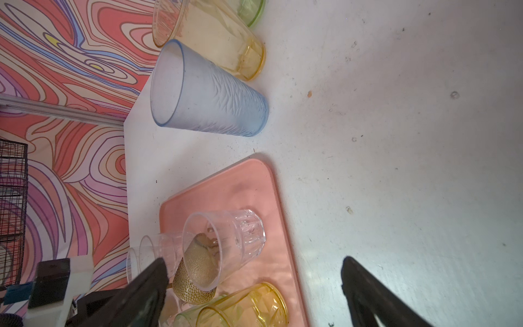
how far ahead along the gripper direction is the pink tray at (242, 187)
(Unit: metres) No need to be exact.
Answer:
0.19 meters
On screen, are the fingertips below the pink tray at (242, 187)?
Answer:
yes
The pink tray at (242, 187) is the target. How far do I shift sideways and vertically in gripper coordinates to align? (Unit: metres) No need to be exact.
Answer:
left by 0.01 meters and down by 0.08 meters
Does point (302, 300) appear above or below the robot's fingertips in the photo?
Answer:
below
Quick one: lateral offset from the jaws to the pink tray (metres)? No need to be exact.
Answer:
left by 0.01 meters
